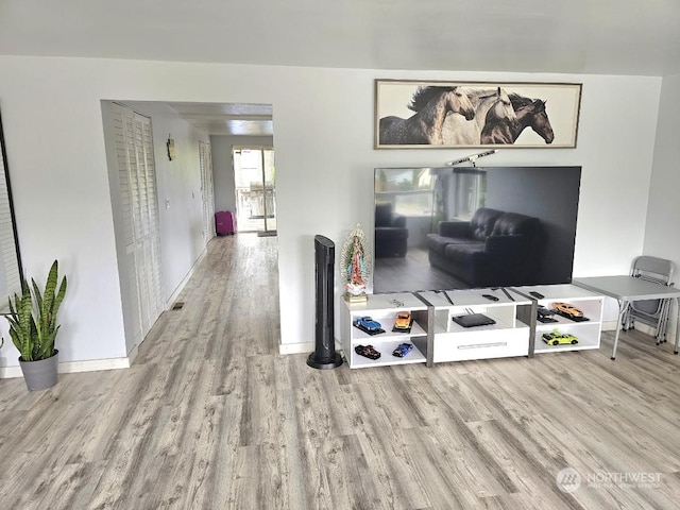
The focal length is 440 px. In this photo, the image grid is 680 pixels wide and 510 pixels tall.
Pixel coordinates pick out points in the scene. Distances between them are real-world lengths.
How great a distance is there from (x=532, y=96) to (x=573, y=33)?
1028 mm

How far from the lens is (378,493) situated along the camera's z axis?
77.5 inches

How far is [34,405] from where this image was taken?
271 cm

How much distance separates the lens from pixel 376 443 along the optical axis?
232 cm

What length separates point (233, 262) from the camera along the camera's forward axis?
6.97 m

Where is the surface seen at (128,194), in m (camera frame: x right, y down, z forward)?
(-1.65, -0.47, 3.43)

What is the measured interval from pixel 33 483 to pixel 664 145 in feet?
15.6

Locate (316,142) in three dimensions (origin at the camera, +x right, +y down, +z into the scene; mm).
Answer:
(-175, -821, 3221)

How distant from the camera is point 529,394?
2.82m

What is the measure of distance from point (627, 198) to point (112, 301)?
13.7ft

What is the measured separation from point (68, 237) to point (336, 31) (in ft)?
7.32

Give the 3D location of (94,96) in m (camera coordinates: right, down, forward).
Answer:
(-1.62, -1.04, 2.89)

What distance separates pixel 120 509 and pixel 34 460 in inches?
26.3

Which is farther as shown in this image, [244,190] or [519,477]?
[244,190]

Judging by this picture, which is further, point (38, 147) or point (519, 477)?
point (38, 147)

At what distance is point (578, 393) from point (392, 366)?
1218 mm

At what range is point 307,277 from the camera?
3.42m

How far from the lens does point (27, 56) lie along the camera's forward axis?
9.11ft

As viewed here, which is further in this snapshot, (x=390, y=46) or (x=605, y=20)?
(x=390, y=46)

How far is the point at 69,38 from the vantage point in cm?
242

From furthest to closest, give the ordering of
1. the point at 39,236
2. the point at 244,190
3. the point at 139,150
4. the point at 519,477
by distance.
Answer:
the point at 244,190 > the point at 139,150 > the point at 39,236 > the point at 519,477

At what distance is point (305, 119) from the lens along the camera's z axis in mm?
3180

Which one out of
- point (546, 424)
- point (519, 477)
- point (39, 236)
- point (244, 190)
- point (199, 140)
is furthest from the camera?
point (244, 190)
